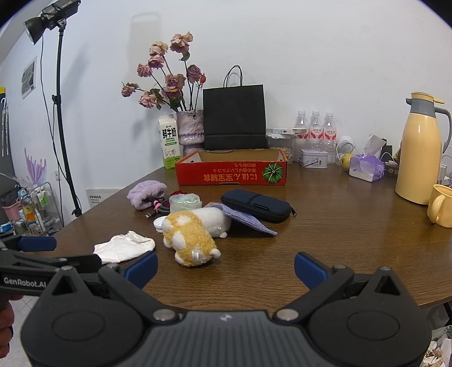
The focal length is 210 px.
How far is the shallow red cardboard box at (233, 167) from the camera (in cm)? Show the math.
Physical span ≈ 32.7 cm
Edges: (175, 167), (286, 167)
Span in pixels = 286 - 175 = 111 px
Distance = focal length × physical span / span in pixels = 210 × 32.7 / 111 = 61.9 cm
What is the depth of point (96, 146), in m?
1.139
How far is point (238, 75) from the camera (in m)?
0.817
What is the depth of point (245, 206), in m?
0.411
